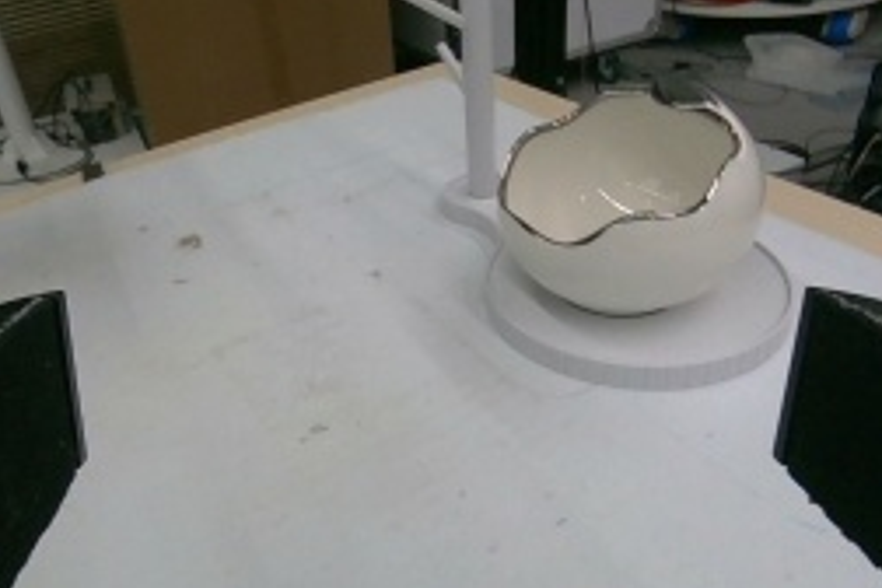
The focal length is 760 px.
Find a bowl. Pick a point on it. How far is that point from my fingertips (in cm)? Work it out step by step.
Where the fingertips would meet: pixel (406, 333), depth ~ 11.2 cm
Bowl: pixel (631, 180), depth ~ 43.3 cm
Ahead = object depth - fingertip depth = 43.3 - 11.2 = 32.1 cm
Right of the fingertips ~ 15.4 cm
Down from the fingertips ~ -6.9 cm
Total distance = sqrt(ahead**2 + right**2 + down**2) = sqrt(32.1**2 + 15.4**2 + (-6.9)**2) = 36.3 cm
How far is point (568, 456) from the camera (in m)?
0.344
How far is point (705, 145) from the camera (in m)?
0.392
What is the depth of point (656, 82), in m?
2.491
